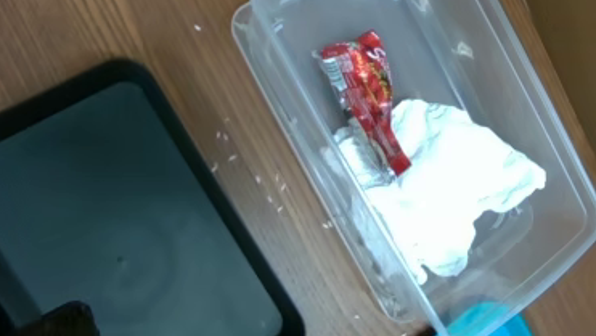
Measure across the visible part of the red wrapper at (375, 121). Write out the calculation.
True size: about 12.4 cm
Edges: (347, 42), (393, 170)
Size in pixels = sqrt((393 - 347)^2 + (170 - 42)^2) = 136 px
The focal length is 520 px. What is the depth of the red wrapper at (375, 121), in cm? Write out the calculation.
Depth = focal length * true size / size in pixels = 520 * 12.4 / 136 = 47.4 cm
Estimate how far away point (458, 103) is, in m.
0.523
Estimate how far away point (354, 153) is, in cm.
46.2
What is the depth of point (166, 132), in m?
0.429
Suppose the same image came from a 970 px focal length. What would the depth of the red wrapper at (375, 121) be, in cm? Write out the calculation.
Depth = focal length * true size / size in pixels = 970 * 12.4 / 136 = 88.4 cm
